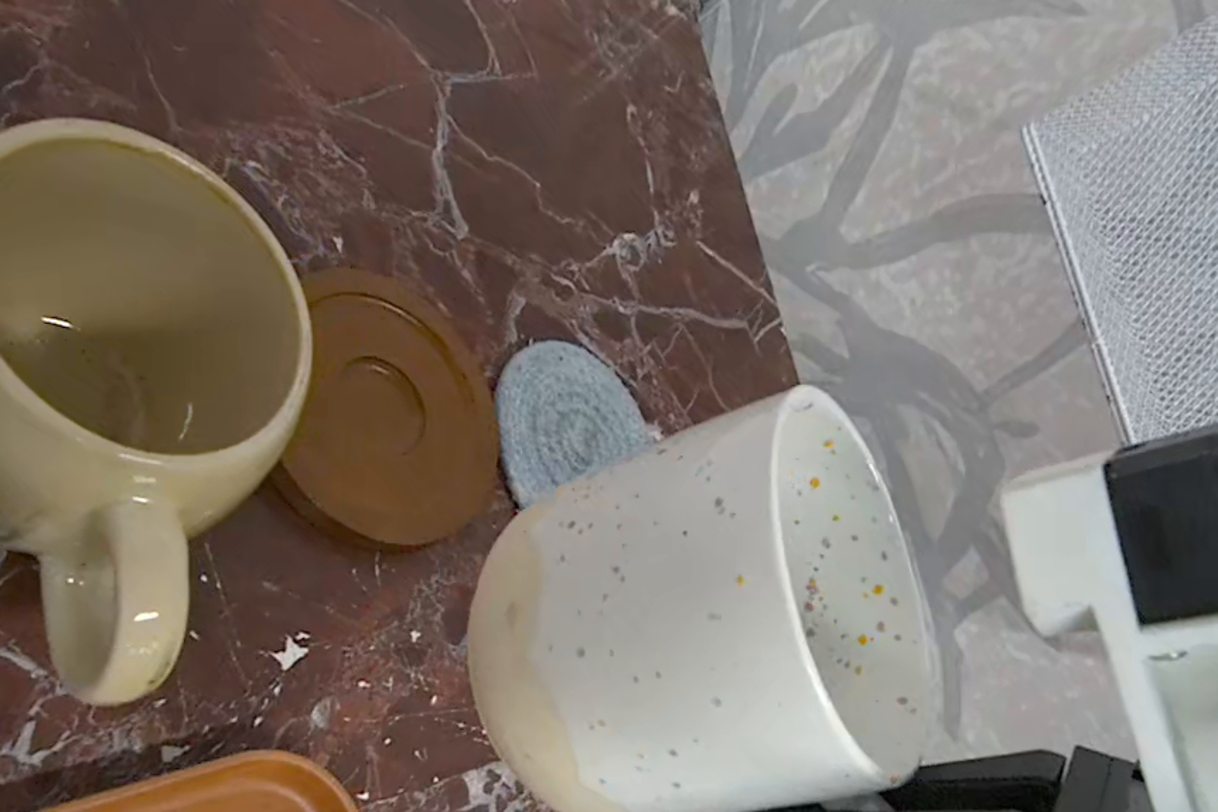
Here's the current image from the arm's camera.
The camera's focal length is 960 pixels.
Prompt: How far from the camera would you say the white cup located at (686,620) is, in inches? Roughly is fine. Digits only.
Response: 8

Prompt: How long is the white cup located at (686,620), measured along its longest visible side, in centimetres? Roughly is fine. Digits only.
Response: 12

